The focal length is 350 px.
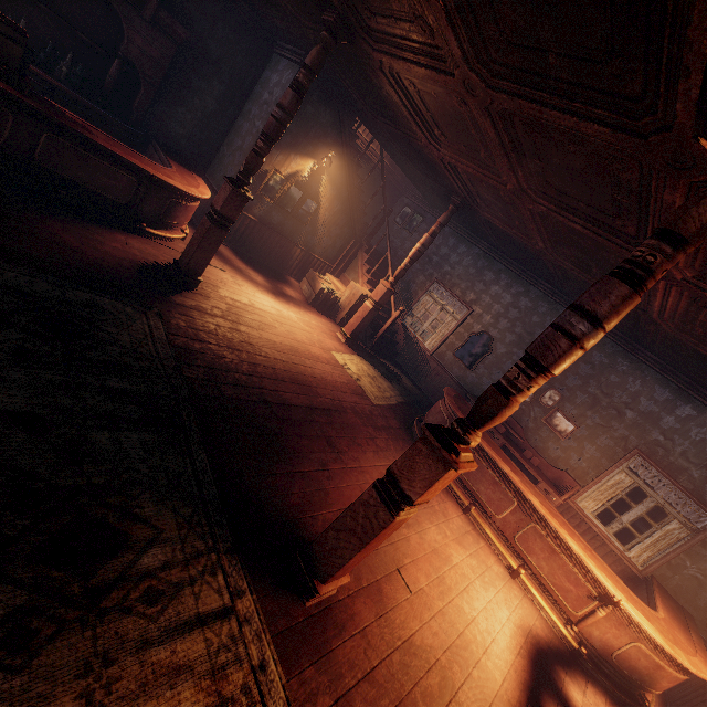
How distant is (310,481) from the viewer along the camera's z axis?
12.5ft

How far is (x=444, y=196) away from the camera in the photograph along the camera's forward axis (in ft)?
26.9

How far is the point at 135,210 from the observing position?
5422mm

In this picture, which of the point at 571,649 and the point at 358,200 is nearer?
the point at 571,649

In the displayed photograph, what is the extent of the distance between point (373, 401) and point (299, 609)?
167 inches

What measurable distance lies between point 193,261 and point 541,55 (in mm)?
4601

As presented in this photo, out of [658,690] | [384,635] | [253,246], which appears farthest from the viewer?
[253,246]

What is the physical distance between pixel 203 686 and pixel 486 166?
5820 millimetres

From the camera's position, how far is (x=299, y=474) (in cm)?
376

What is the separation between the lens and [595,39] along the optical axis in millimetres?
2000

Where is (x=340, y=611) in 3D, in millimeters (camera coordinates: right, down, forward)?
(-102, 2062, 2826)

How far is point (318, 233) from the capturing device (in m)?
9.28

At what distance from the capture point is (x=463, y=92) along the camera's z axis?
11.7 feet

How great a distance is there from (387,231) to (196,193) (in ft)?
17.6

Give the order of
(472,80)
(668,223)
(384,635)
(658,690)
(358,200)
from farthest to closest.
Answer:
(358,200) > (658,690) > (472,80) > (384,635) > (668,223)

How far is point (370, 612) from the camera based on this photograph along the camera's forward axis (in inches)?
118

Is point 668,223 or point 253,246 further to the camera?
point 253,246

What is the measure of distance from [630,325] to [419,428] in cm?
414

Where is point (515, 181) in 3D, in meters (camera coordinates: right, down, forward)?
(2.07, -2.20, 4.53)

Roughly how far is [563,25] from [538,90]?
26.5 inches

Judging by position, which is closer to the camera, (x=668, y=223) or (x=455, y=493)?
(x=668, y=223)

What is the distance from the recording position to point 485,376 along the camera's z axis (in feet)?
28.6

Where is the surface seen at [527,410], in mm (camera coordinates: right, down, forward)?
(3938, 1288, 8000)
